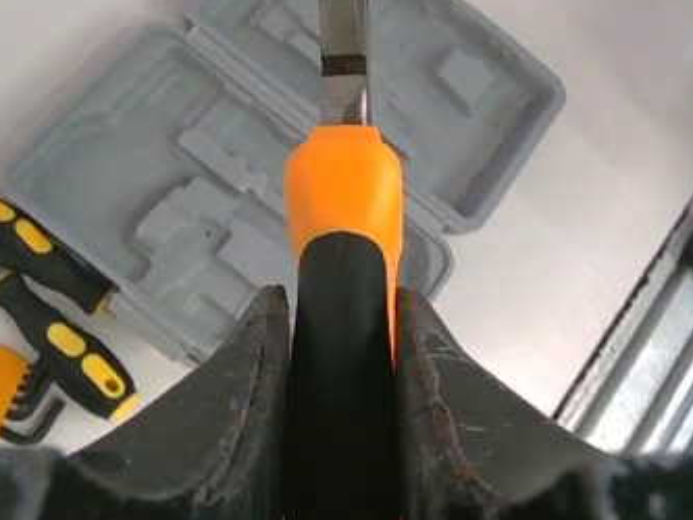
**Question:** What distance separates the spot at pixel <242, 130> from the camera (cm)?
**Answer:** The spot at pixel <242, 130> sits about 42.0 cm away.

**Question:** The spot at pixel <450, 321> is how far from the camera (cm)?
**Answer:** It's 43.6 cm away.

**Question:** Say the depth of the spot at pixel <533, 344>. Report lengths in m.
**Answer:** The camera is 0.446 m from the spot at pixel <533, 344>.

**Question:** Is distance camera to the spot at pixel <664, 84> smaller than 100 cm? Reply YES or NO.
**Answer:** YES

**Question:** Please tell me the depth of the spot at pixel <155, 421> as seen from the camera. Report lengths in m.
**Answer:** About 0.089 m from the camera.

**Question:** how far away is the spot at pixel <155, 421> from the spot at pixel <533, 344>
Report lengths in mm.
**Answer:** Best guess: 379 mm.

